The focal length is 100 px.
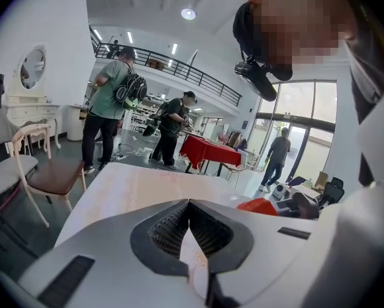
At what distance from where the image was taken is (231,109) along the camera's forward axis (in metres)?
4.956

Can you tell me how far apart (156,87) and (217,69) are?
323.3cm

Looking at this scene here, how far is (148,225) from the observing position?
58mm

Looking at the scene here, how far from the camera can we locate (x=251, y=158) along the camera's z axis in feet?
13.196

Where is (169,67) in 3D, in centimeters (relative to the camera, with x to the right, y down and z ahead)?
(-98.0, -393.1, 361.0)

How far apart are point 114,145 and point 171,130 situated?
1552 mm

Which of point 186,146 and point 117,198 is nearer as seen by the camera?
point 117,198

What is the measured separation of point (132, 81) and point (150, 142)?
239.0cm

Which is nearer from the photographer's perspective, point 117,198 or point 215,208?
point 215,208

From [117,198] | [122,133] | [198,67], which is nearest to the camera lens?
[117,198]

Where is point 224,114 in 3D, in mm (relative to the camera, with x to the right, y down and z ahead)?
(1989, -2358, 5610)

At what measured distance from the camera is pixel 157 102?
156.86 inches

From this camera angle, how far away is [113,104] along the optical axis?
3.084 ft

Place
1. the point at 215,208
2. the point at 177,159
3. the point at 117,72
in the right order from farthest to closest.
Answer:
the point at 177,159
the point at 117,72
the point at 215,208

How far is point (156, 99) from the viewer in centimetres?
394.0

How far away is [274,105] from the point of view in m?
3.494

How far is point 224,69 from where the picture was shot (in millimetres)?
4216

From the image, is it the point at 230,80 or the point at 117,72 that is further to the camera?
the point at 230,80

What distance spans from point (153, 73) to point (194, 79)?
189.2 centimetres

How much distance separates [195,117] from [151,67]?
347.1 cm

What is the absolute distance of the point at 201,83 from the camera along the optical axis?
4162 millimetres

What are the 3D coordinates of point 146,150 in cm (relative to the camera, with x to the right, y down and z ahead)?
(-117.3, -8.9, 243.2)

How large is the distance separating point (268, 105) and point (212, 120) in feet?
10.242
